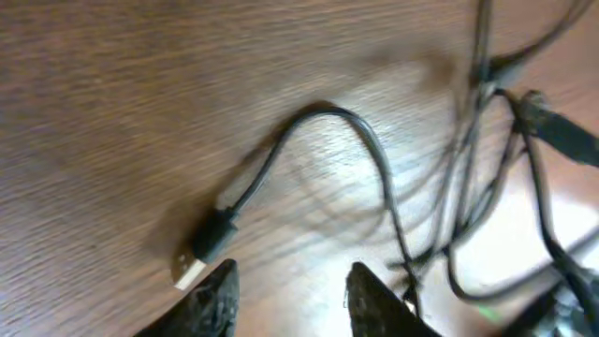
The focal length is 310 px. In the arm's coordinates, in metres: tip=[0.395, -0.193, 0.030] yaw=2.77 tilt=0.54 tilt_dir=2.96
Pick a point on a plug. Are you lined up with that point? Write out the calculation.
Plug: at (202, 255)
Spot straight below the gripper: (247, 218)
Error right in the image ≈ -0.021 m
Error up in the image ≈ -0.006 m
Image right, in the arm's axes = (cos(yaw), sin(yaw)) = (cos(2.77), sin(2.77)) = (-0.932, 0.363)
Image up, in the arm's axes = (-sin(yaw), cos(yaw)) = (-0.363, -0.932)
Move = error right × image right + error up × image up = -0.021 × (-0.932, 0.363) + (-0.006) × (-0.363, -0.932) = (0.022, -0.002) m
Target = tip + move = (0.395, -0.193) + (0.022, -0.002) = (0.417, -0.195) m
Distance to move = √(0.022² + (-0.002)²) = 0.022 m
Lined up (within 0.02 m)? 0.022 ≥ 0.02, so no
